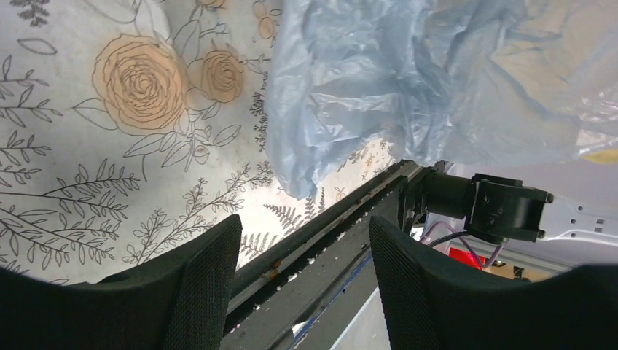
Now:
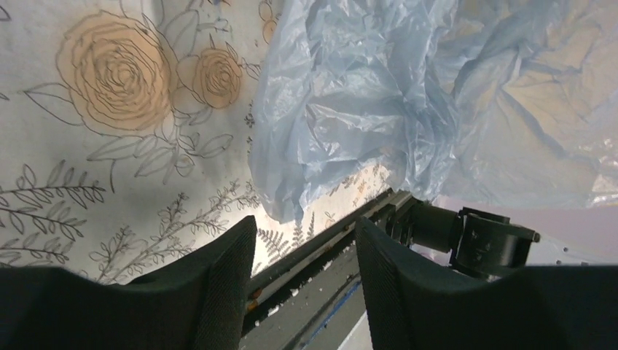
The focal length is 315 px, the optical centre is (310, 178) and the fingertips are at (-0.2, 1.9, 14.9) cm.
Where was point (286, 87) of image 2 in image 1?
[290, 83]
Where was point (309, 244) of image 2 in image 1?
[321, 217]
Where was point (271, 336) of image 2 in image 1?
[292, 299]
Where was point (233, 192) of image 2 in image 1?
[246, 175]
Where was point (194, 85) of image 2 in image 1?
[203, 85]
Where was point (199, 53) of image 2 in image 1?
[204, 56]
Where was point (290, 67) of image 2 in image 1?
[292, 67]
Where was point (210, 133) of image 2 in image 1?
[221, 125]
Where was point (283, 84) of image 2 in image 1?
[287, 81]
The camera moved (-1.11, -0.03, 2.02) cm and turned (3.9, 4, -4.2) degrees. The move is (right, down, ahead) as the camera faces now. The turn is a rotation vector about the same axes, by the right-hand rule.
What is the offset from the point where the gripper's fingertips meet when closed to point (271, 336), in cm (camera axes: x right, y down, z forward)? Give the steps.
Match in image 1: (292, 299)
Lens distortion: small
With the camera's turn undone = (292, 299) rotated by (-3.9, -4, 4.2) degrees = (259, 323)
Shift in y = 323 − 336 = -13 px
Pixels from centre = 323 − 178 = 145 px
Depth = (focal length × move down − pixels from centre × move ahead) ÷ shift = (315 × (-0.03) − 145 × 2.02) ÷ (-13) = (-9.45 − 292.9) ÷ (-13) = -302.35 ÷ (-13) = 23.3 cm
Right of the camera ≈ -2.9 cm
Down from the camera ≈ 11.9 cm
Offset = (right, down, depth) − fingertips = (-2.9, 11.9, 23.3) − (-0.2, 1.9, 14.9) = (-2.7, 10.0, 8.4) cm
Between the fingers? no
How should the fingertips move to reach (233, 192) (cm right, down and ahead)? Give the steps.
Match in image 1: (246, 175)
Lens distortion: small
With the camera's turn undone = (246, 175) rotated by (-3.9, -4, 4.2) degrees = (222, 191)
Shift in x = 222 − 233 = -11 px
Pixels from centre = 222 − 310 = -88 px
Depth = (focal length × move right − pixels from centre × move ahead) ÷ shift = (315 × (-1.11) − (-88) × 2.02) ÷ (-11) = (-349.65 − (-177.76)) ÷ (-11) = -171.89 ÷ (-11) = 15.6 cm
Right of the camera = (x − centre x) × depth ÷ focal length = (233 − 310) × 15.6 ÷ 315 = -3.8 cm
Down from the camera = (y − centre y) × depth ÷ focal length = (192 − 178) × 15.6 ÷ 315 = 0.7 cm
Offset = (right, down, depth) − fingertips = (-3.8, 0.7, 15.6) − (-0.2, 1.9, 14.9) = (-3.6, -1.2, 0.7) cm
Between the fingers? maybe
